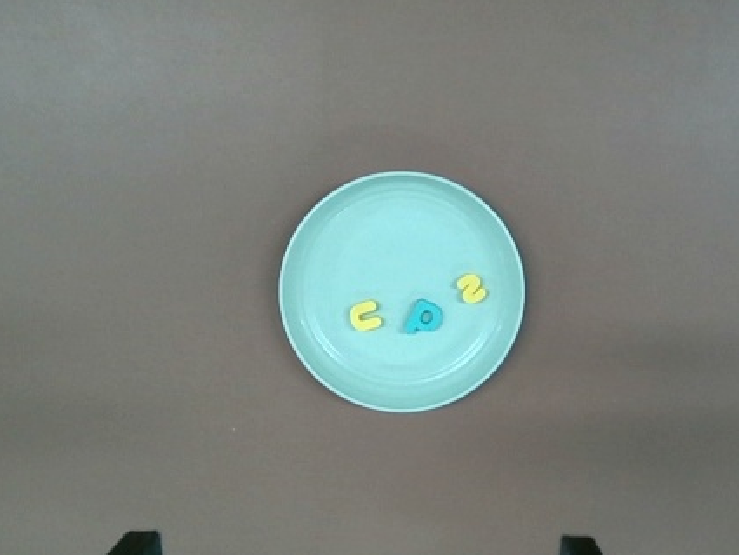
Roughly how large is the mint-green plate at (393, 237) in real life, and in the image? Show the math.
Real size ≈ 19.8 cm
Opposite edges: (280, 291), (524, 291)
Apparent size = 524 - 280 = 244 px
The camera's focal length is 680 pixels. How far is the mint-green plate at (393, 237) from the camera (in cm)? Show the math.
Distance = focal length * real size / apparent size = 680 * 19.8 / 244 = 55.2 cm
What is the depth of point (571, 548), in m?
0.149
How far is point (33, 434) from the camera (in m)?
0.594
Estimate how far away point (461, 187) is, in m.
0.528
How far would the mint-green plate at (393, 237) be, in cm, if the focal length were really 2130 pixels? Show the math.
Distance = focal length * real size / apparent size = 2130 * 19.8 / 244 = 172.8 cm
